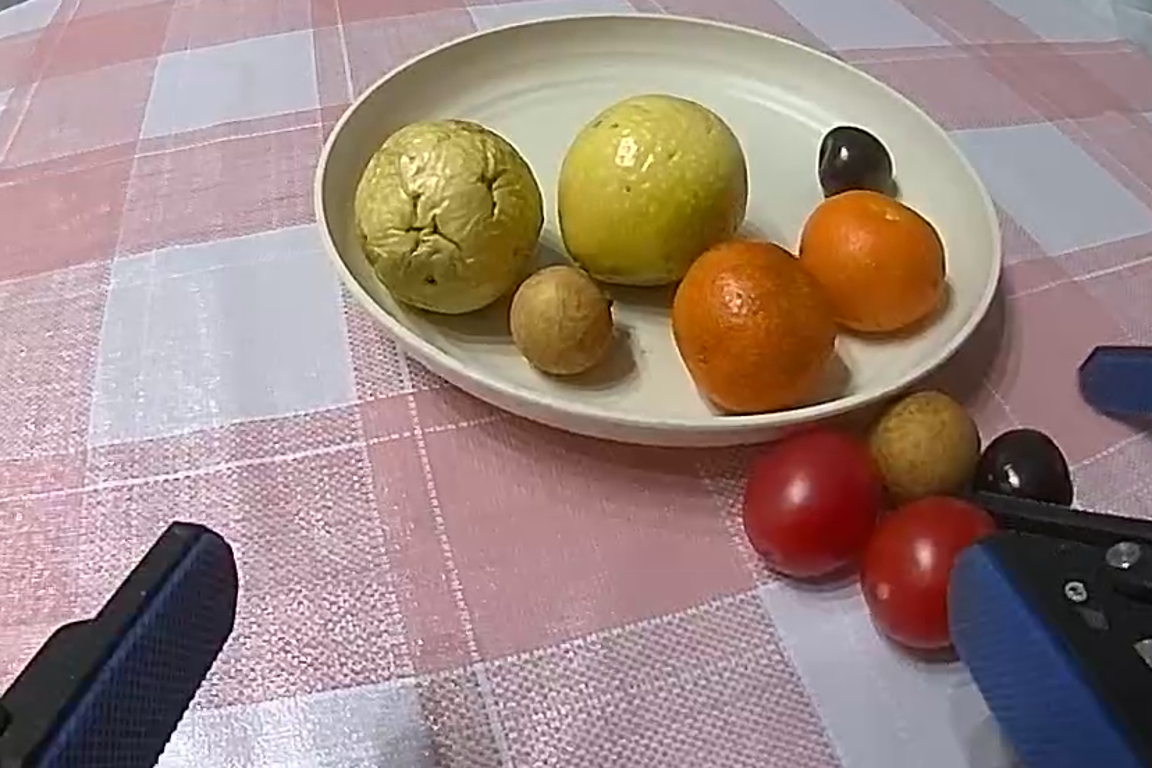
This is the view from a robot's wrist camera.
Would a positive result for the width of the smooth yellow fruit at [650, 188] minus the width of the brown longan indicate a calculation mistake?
no

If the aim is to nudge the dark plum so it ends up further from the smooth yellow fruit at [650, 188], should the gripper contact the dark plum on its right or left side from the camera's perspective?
left

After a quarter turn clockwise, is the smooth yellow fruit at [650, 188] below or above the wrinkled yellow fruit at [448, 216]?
below

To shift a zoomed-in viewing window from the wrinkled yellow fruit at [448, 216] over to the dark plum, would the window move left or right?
right

